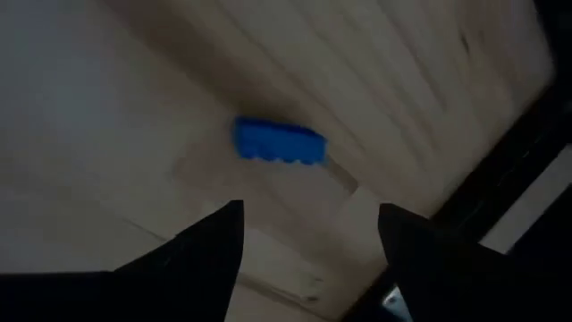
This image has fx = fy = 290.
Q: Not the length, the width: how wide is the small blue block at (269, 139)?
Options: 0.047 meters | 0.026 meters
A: 0.026 meters
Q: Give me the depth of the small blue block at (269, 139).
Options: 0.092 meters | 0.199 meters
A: 0.199 meters
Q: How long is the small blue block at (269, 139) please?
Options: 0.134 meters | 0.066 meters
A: 0.066 meters
